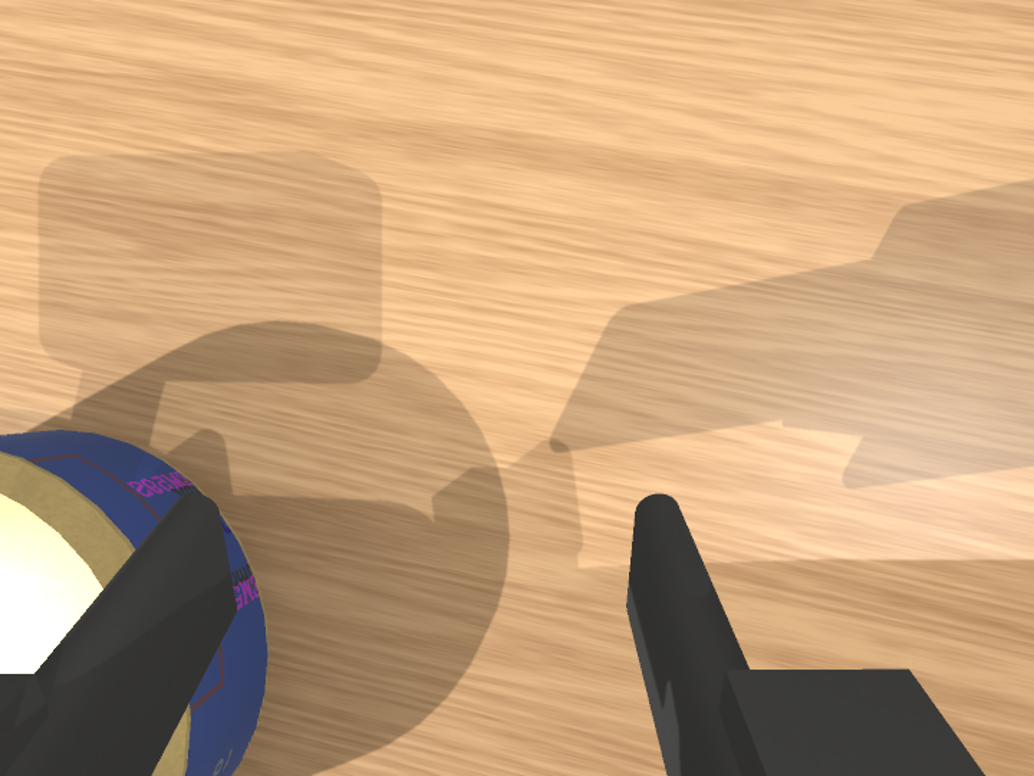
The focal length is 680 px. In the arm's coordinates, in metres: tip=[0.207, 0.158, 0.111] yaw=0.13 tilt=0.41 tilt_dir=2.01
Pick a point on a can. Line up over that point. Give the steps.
Can: pixel (82, 542)
Spot straight below the gripper: (471, 513)
Error right in the picture ~ -0.053 m
Error up in the picture ~ 0.001 m
Picture right, in the arm's axes = (cos(yaw), sin(yaw)) = (cos(0.13), sin(0.13)) = (0.992, 0.130)
Picture up, in the arm's axes = (-sin(yaw), cos(yaw)) = (-0.130, 0.992)
Move = error right * picture right + error up * picture up = -0.053 * (0.992, 0.130) + 0.001 * (-0.130, 0.992) = (-0.053, -0.006) m
Goal = tip + move = (0.207, 0.158) + (-0.053, -0.006) = (0.154, 0.152) m
Distance to move = sqrt((-0.053)**2 + (-0.006)**2) = 0.053 m
Lined up to begin with (within 0.02 m)? 0.053 >= 0.02, so no
